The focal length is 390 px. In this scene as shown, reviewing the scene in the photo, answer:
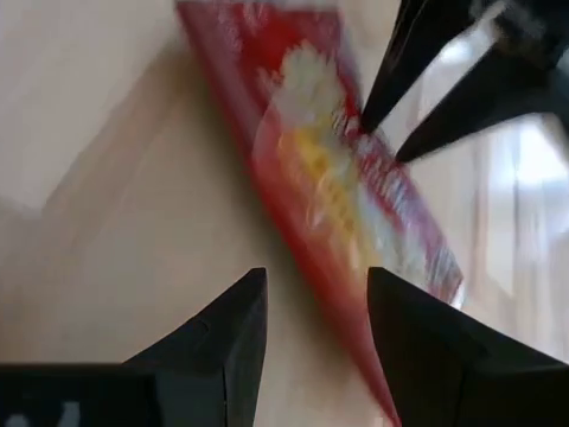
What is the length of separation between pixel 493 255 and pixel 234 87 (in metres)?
0.224

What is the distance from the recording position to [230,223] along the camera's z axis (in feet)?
0.426

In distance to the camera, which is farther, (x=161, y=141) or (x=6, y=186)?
(x=161, y=141)

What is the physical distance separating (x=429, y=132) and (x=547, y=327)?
8.54 inches

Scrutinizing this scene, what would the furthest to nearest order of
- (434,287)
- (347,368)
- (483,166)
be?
1. (483,166)
2. (434,287)
3. (347,368)

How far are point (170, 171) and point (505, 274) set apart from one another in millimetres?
249

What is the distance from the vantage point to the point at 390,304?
86 mm

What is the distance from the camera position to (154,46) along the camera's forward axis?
0.419 feet

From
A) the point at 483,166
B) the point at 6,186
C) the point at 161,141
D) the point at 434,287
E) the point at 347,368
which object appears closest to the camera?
the point at 6,186

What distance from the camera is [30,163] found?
0.313 feet

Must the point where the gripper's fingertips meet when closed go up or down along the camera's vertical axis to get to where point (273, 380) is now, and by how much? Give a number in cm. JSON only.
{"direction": "down", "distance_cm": 3.6}

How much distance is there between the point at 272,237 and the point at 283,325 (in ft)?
0.103

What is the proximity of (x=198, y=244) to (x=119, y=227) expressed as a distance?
25 millimetres

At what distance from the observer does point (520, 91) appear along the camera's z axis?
0.156 m

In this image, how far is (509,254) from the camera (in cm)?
28.2

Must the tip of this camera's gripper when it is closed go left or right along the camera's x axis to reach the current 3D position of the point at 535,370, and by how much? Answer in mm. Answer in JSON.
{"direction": "right", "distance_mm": 19}

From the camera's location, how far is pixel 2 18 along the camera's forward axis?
100mm

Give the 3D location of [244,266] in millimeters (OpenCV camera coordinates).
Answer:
(-13, 18, 130)

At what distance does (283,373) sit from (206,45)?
0.362 feet

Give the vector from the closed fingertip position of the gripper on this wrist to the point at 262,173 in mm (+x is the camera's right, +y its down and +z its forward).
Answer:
(-18, -32, 16)

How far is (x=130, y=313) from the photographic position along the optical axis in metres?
0.102

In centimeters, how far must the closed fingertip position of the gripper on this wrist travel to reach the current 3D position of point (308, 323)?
3.9

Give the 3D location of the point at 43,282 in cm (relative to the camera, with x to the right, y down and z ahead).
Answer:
(-5.8, 1.7, 9.1)

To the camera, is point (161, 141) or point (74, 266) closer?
point (74, 266)

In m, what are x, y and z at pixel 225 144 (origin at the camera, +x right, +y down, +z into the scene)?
(-0.021, -0.025, 0.137)

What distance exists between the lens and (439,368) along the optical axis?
2.62 inches
